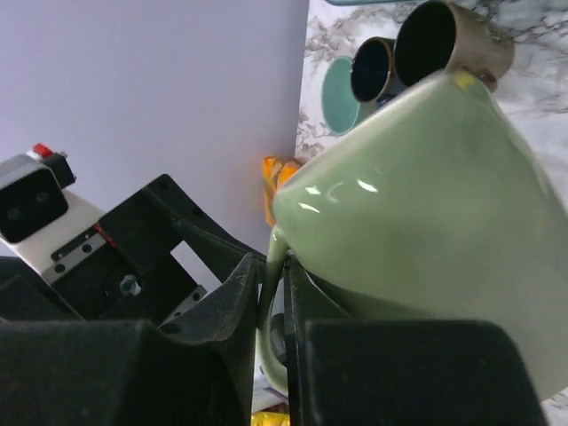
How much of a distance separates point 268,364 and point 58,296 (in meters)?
0.167

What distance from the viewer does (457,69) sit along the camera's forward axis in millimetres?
263

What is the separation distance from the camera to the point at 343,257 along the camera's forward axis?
108 millimetres

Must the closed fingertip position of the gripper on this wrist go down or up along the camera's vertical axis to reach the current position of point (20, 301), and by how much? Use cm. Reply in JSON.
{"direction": "down", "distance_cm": 2.8}

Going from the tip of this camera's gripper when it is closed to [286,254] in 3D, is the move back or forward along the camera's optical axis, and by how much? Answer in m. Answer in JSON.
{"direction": "back", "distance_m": 0.027}

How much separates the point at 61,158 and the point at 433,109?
22.5 cm

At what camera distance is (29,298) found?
19.0 centimetres

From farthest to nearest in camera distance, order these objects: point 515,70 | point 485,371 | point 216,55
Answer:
1. point 216,55
2. point 515,70
3. point 485,371

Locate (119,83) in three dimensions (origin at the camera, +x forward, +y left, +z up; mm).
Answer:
(547, 264, 207)

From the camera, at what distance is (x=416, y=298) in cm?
11.1

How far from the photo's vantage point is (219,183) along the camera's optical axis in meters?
0.677

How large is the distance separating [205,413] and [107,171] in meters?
0.611

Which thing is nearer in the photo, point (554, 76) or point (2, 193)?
point (2, 193)

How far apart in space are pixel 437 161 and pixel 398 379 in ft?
0.272

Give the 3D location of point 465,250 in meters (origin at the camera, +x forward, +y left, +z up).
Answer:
(0.106, -0.055, -0.011)

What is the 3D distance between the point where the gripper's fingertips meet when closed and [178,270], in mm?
147

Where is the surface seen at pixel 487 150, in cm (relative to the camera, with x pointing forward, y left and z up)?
(10.2, -5.9, 1.9)

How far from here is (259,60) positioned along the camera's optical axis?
623mm

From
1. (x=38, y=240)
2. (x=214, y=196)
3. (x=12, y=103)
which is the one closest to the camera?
(x=38, y=240)

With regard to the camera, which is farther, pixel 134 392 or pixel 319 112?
pixel 319 112

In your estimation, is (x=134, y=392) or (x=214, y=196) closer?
(x=134, y=392)

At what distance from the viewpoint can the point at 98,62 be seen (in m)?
0.524

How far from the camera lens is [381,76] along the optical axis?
382 mm

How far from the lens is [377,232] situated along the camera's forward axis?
0.105 metres

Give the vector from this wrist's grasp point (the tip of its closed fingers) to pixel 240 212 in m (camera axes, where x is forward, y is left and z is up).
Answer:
(0.571, 0.088, 0.024)

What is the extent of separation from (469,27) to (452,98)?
208 millimetres

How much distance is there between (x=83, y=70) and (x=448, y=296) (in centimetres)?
59.6
